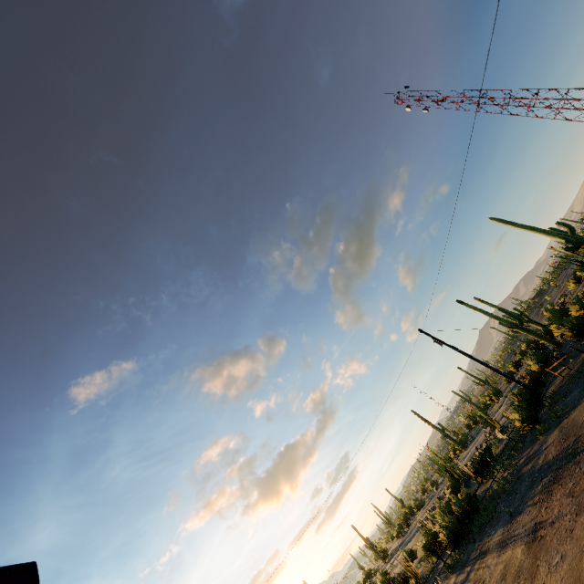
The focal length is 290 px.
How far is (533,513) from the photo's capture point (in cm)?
1082

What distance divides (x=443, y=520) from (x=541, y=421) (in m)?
8.42

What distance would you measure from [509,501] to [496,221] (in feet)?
68.7

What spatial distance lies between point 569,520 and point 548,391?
1575 centimetres

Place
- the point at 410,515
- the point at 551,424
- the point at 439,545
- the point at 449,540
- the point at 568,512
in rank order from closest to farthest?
the point at 568,512 < the point at 551,424 < the point at 449,540 < the point at 439,545 < the point at 410,515

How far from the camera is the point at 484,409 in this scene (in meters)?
64.9

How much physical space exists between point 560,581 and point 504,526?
7465 mm

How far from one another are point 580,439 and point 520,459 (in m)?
7.55

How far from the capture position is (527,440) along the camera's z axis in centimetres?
1783

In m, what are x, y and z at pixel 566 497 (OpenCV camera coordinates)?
(8.52, 6.40, 9.08)

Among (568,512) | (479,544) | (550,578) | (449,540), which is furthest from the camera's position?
(449,540)

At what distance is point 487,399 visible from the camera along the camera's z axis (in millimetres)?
59094

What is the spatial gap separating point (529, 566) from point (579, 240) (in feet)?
74.7

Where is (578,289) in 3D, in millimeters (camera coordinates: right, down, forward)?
(48127, -384, 49125)

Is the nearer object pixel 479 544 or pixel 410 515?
pixel 479 544

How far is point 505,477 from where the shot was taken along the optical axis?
16797mm

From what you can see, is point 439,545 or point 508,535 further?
point 439,545

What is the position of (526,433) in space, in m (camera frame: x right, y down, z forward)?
(15.23, 9.19, 18.92)

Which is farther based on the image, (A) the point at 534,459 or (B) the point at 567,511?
(A) the point at 534,459

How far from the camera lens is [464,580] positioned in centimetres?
1318

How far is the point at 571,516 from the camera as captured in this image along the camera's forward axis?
26.6 ft

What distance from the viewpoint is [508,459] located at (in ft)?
62.3

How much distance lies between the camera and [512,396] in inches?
802
